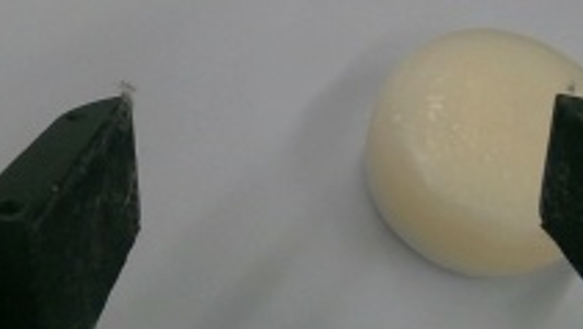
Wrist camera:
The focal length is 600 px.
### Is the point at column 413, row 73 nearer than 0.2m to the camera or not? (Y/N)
Y

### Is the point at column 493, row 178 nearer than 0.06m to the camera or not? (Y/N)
N

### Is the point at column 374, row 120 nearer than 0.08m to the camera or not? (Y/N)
N

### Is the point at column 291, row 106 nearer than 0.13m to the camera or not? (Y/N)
N

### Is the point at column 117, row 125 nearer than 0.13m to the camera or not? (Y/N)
Y

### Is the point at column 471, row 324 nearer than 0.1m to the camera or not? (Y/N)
N

